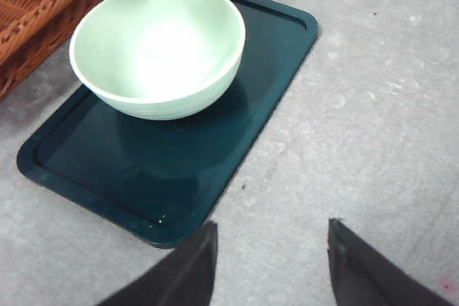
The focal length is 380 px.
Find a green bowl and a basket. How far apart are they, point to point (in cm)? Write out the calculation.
Green bowl: pixel (157, 51), depth ≈ 34.9 cm
Basket: pixel (37, 11), depth ≈ 31.6 cm
Gap in the image plane ≈ 9.1 cm
Depth gap = 34.9 − 31.6 = 3.3 cm
Total distance = √(gap in the image plane² + depth gap²) = √(9.1² + 3.3²) = 9.7 cm
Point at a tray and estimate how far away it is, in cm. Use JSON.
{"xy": [155, 177], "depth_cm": 30.0}
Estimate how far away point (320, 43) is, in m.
0.385
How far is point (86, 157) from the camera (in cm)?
31.0
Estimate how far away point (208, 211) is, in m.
0.283
